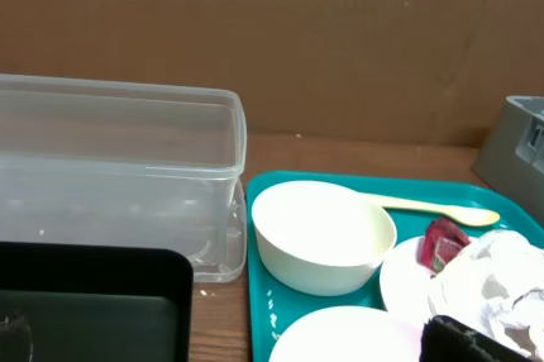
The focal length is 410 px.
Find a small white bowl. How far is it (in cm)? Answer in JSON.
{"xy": [325, 230], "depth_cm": 39.5}
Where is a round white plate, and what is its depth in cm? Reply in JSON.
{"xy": [346, 353], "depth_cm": 25.7}
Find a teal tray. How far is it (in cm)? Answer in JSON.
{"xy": [281, 305], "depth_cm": 32.2}
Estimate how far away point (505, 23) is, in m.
0.539
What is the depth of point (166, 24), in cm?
54.7
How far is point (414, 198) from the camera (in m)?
0.481
